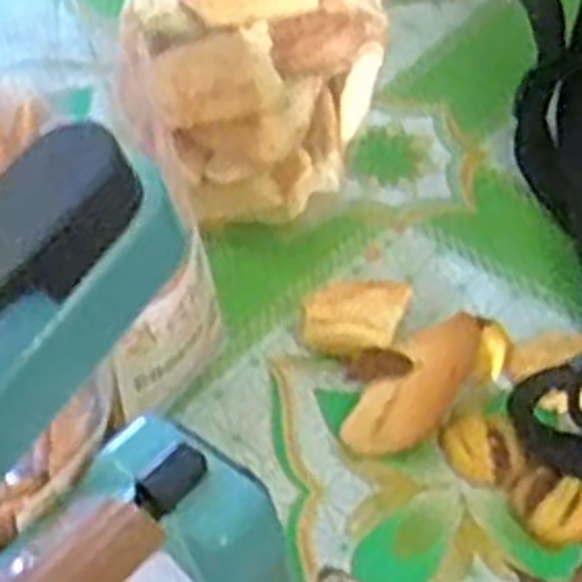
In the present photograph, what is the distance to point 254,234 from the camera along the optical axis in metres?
0.60

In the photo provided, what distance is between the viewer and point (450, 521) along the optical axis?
0.50m

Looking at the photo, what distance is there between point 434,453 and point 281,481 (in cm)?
6.7

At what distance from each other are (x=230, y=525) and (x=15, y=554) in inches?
2.93

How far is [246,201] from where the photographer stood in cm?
56.3

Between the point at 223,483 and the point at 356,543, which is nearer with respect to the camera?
the point at 223,483

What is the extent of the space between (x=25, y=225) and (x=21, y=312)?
20 millimetres

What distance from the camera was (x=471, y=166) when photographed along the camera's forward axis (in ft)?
2.12

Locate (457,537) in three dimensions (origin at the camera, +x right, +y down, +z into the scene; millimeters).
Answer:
(67, 100, 491)

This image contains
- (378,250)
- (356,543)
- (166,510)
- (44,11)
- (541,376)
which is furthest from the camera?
(44,11)

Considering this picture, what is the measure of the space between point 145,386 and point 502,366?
0.17m

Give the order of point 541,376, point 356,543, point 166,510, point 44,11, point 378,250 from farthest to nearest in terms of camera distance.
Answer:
point 44,11 → point 378,250 → point 541,376 → point 356,543 → point 166,510

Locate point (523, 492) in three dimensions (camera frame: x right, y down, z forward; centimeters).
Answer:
(9.7, 8.5, 50.9)

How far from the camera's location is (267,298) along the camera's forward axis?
574 millimetres

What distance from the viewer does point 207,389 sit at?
535 mm

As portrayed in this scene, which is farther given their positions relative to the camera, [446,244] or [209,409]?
[446,244]

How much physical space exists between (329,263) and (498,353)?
0.314 feet

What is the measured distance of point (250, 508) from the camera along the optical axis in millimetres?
410

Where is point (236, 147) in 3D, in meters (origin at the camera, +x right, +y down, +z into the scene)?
(-0.025, -0.066, 0.544)

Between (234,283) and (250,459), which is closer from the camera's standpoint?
(250,459)

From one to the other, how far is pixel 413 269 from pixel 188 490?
225 millimetres

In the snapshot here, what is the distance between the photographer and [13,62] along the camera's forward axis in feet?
2.14

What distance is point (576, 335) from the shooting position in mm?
545
